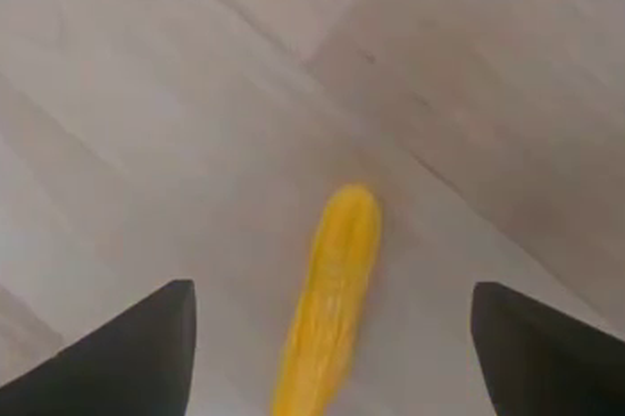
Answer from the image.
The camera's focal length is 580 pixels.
the short yellow carrot-like stick at column 327, row 318 fingertip range ... 0.009m
